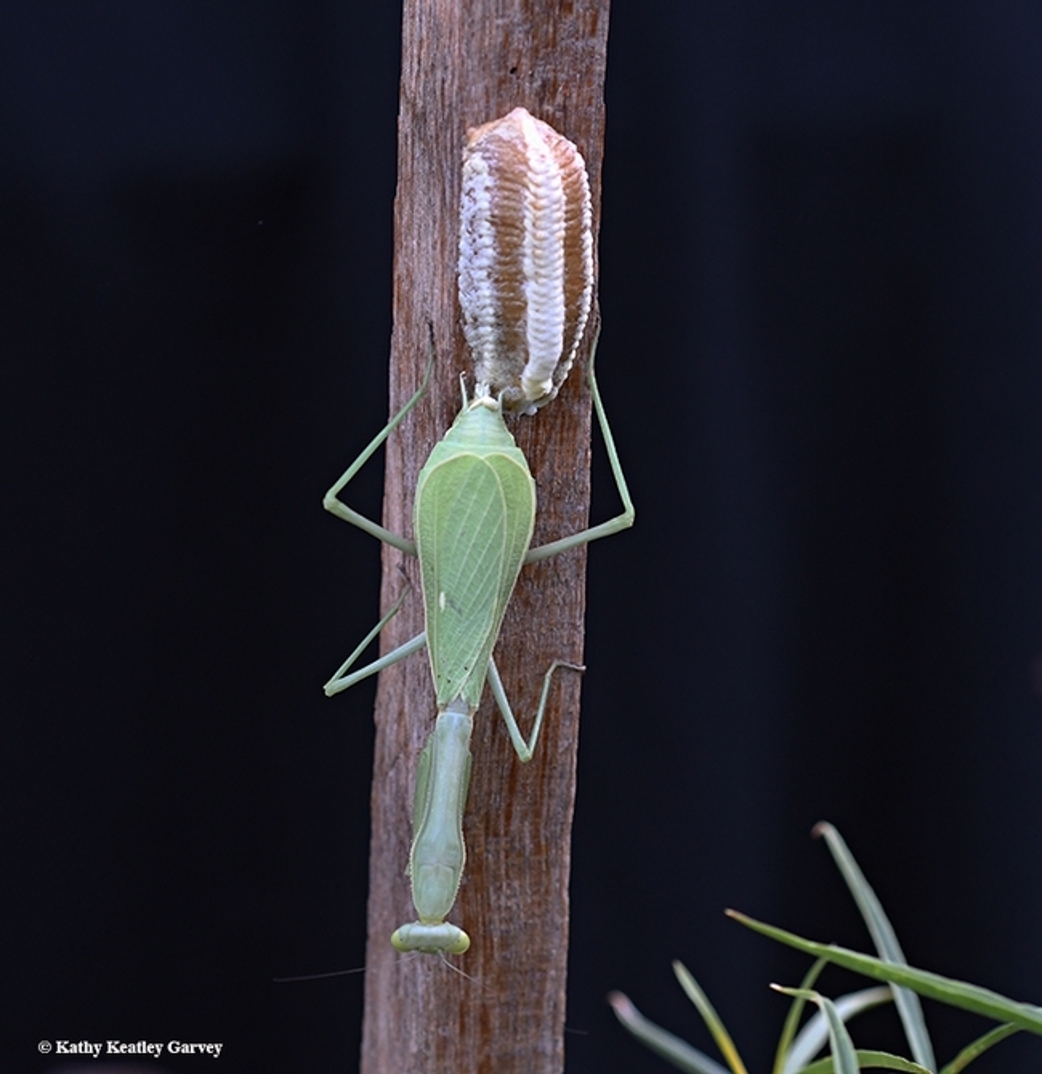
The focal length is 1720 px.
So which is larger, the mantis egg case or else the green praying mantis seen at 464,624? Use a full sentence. In actual size, the bigger of the green praying mantis seen at 464,624 and the mantis egg case is the green praying mantis.
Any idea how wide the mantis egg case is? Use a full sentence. The width of the mantis egg case is 1.3 centimeters.
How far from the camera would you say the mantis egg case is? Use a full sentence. The range from the camera to the mantis egg case is 17.5 centimeters.
